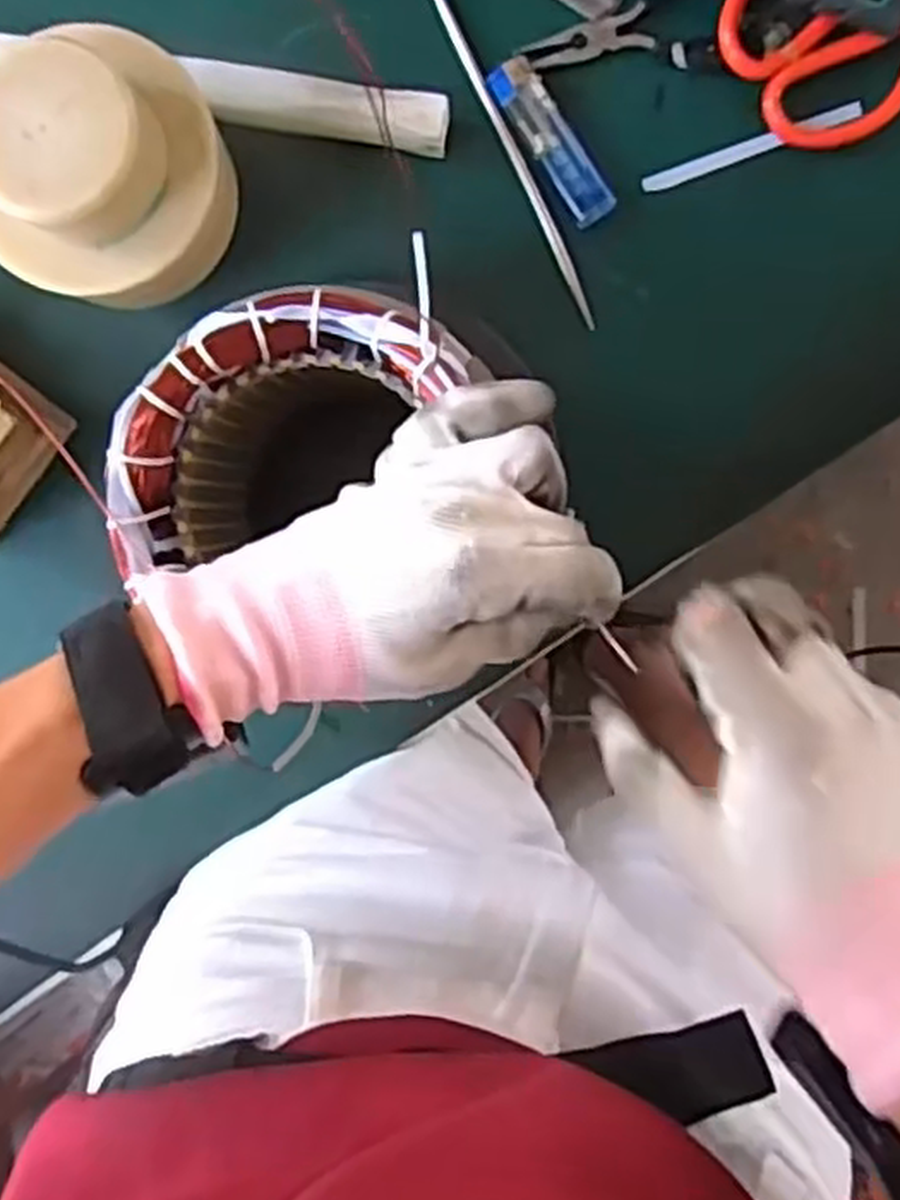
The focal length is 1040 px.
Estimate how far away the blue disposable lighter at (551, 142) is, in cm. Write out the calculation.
Opposite edges: (502, 62), (602, 221)
Actual span ~ 9.2 cm
Apparent span = sqrt((602 - 502)**2 + (221 - 62)**2) = 188 px
Depth = focal length * actual span / apparent span = 1040 * 9.2 / 188 = 50.9 cm
